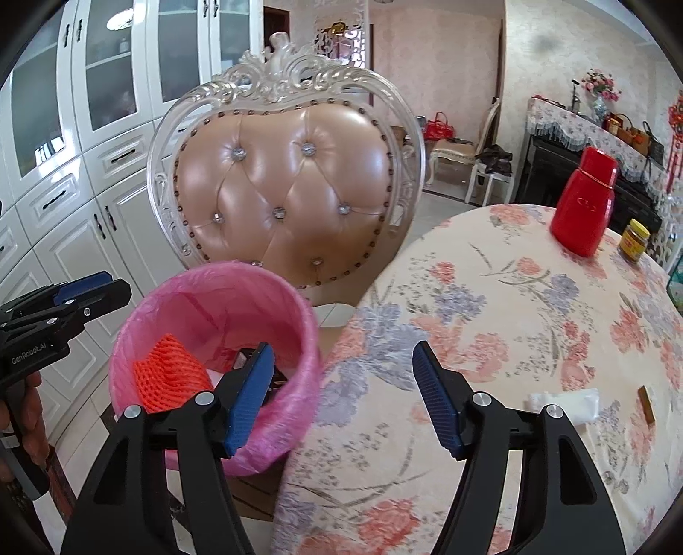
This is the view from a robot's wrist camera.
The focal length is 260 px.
From this vantage point, how far off is the table at x=490, y=320? Report lengths in millimetres.
The table at x=490, y=320 sits about 289 mm away.

Who's closer to the camera, the tufted beige chair at x=285, y=183 or the pink liner at x=299, y=384?
Closer: the pink liner

Camera distance of the spot at pixel x=445, y=93? Report lengths in millimetres.
Its depth is about 2775 mm.

How far does the camera sit from the spot at pixel x=170, y=252? Report lengths in millimetres.
Roughly 1192 mm from the viewpoint.

Is the spot at pixel x=313, y=245 or the spot at pixel x=234, y=177 the nearer one?
The spot at pixel x=234, y=177, it seems.

